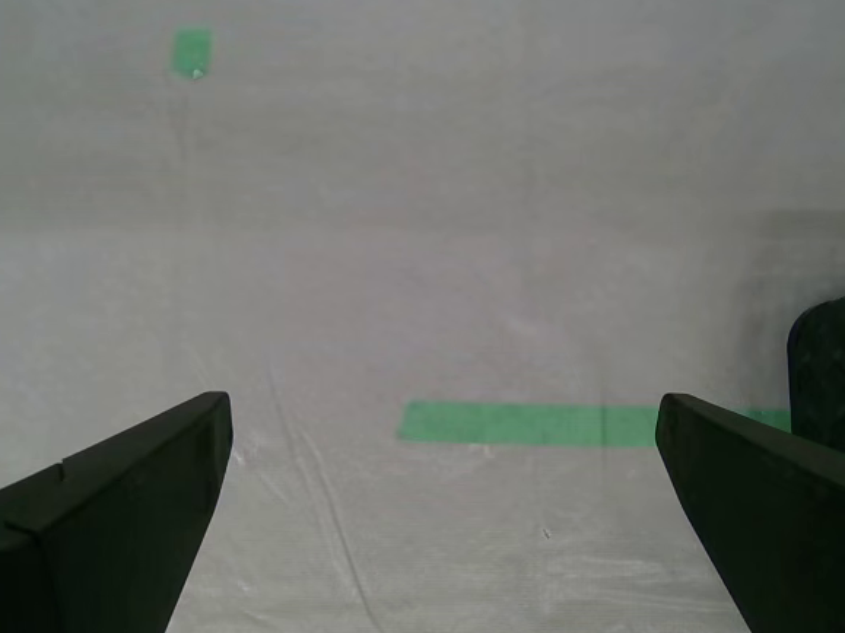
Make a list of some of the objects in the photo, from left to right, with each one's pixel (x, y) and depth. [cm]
1. green tape strip: [191, 50], 29.5 cm
2. green tape strip: [574, 426], 26.9 cm

